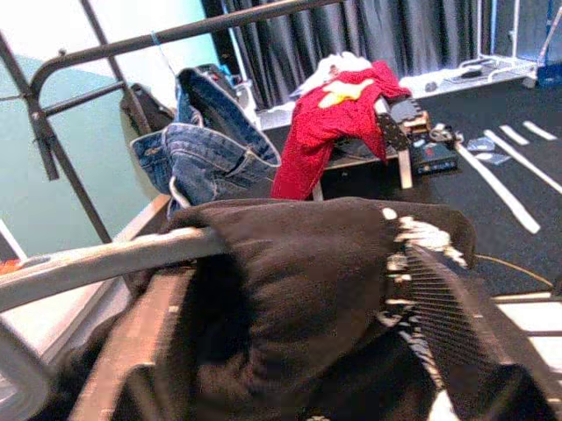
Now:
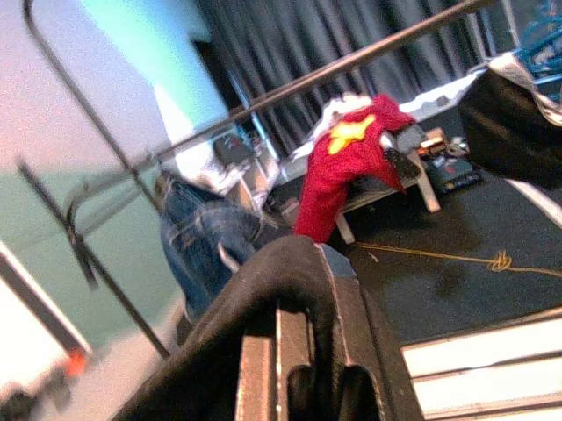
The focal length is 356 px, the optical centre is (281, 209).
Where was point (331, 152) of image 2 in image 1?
[321, 105]
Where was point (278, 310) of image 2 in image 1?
moved
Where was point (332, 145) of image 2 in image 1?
[323, 98]
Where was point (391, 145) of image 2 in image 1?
[385, 110]
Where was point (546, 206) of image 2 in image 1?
[510, 202]
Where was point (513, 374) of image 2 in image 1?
hidden
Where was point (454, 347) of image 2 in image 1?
hidden
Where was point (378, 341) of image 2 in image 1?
on the gripper
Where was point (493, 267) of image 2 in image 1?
hidden
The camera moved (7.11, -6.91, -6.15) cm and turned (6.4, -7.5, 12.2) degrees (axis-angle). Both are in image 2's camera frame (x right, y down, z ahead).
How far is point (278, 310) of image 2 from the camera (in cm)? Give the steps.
Match in image 1: it moved, so can't triangulate
Depth ≈ 7.4 cm
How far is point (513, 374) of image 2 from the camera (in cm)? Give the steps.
Match in image 1: hidden, so can't triangulate
Depth ≈ 89.5 cm
